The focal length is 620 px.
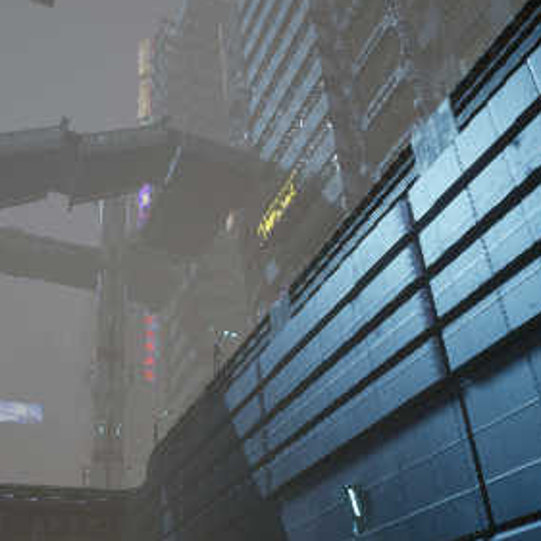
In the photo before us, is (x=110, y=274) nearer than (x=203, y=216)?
No

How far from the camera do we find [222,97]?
252 feet

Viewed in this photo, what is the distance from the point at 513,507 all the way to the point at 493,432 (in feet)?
3.48

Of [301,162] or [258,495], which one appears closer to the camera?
[258,495]

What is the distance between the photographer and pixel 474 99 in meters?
10.8

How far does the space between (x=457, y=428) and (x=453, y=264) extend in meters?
2.48

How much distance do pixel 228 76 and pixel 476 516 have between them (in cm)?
5691

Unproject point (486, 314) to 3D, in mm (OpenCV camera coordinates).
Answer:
(3019, 661, 8637)

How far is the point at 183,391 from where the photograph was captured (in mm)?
57301

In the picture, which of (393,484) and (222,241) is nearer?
(393,484)

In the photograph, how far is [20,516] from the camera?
22617mm

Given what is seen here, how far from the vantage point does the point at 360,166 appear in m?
33.9

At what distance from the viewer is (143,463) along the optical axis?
75232 millimetres

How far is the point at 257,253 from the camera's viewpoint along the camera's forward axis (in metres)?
46.7

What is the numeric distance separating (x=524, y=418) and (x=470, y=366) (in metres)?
1.16

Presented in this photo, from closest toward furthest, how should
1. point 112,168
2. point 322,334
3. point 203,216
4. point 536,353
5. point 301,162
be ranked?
1. point 536,353
2. point 322,334
3. point 301,162
4. point 112,168
5. point 203,216

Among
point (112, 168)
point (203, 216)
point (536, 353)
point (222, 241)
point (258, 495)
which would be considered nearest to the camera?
point (536, 353)

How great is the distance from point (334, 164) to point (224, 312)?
26.0 metres

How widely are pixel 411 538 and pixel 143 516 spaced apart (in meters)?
15.2

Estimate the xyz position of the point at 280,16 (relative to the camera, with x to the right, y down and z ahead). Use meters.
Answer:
(0.70, -16.91, 46.88)

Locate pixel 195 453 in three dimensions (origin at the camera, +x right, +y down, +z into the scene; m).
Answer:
(-2.31, 5.66, 18.27)

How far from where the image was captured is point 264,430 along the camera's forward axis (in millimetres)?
14240

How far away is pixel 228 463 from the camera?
15.6 metres
